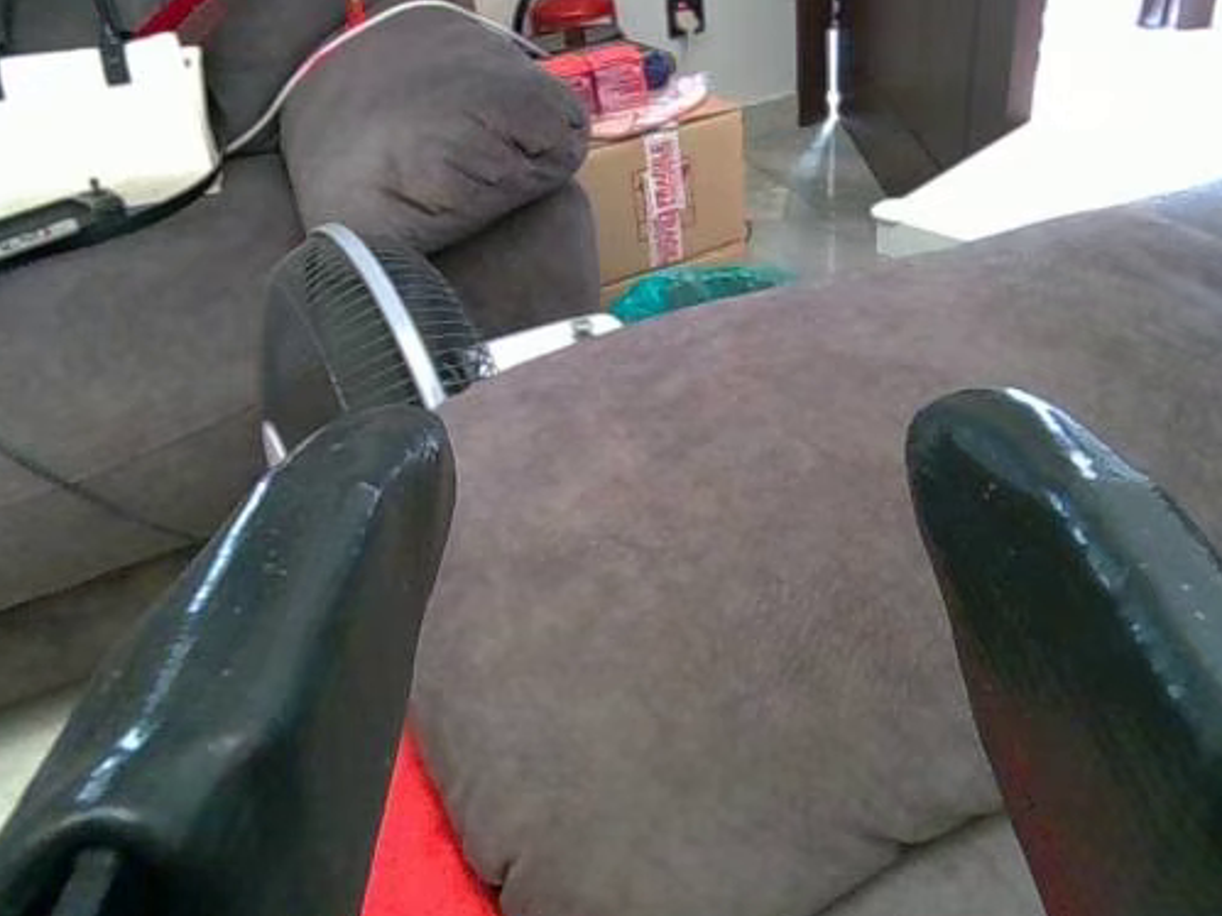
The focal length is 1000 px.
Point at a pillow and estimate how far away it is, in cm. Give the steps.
Location: (429, 131)
Endpoints: (296, 197), (536, 69)
Apparent span = √((536 − 296)² + (197 − 69)²) = 272 px
True span ≈ 25.4 cm
Distance from the camera = focal length × true span / apparent span = 1000 × 25.4 / 272 = 93.4 cm
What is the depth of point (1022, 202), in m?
1.035
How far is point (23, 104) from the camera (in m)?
1.055
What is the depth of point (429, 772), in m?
0.406
